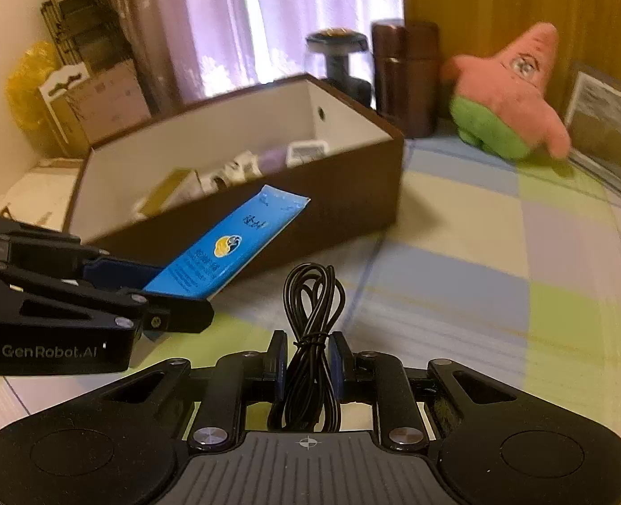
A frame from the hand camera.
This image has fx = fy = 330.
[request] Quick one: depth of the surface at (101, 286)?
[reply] 6.1 inches
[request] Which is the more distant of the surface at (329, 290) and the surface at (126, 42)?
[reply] The surface at (126, 42)
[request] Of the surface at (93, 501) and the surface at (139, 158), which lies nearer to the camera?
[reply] The surface at (93, 501)
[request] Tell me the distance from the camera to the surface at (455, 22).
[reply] 16.4 inches
